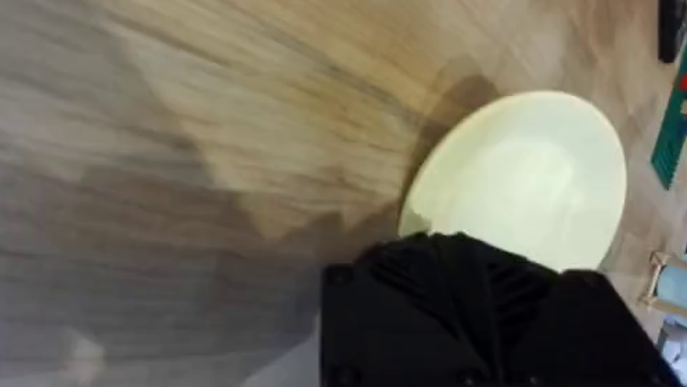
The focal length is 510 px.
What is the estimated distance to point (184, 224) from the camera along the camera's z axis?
125 millimetres

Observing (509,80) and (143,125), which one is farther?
(509,80)

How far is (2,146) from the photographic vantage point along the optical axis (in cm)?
9.0

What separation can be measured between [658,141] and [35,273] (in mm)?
632

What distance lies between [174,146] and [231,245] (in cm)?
3.4

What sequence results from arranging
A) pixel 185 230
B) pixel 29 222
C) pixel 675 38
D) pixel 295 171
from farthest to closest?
pixel 675 38, pixel 295 171, pixel 185 230, pixel 29 222

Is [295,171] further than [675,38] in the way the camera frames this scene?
No

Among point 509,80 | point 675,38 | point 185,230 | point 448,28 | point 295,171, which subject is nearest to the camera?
point 185,230

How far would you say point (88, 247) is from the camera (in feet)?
0.350

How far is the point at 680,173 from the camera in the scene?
78.4 centimetres

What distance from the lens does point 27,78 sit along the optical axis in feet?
0.299

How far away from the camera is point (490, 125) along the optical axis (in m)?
0.207

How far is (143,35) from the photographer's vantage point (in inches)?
4.21

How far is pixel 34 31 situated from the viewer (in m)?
0.090

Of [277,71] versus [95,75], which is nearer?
[95,75]

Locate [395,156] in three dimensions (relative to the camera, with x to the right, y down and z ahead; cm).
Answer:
(1.9, -1.4, 19.3)

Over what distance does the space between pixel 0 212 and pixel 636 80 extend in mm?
483

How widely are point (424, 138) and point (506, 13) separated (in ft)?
0.271

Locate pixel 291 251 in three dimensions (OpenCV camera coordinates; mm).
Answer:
(-17, 18, 159)

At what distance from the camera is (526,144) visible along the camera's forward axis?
0.710 feet

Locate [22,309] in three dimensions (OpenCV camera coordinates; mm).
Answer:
(-65, 24, 99)

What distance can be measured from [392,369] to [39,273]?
0.078m

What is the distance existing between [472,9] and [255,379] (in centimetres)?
16.4
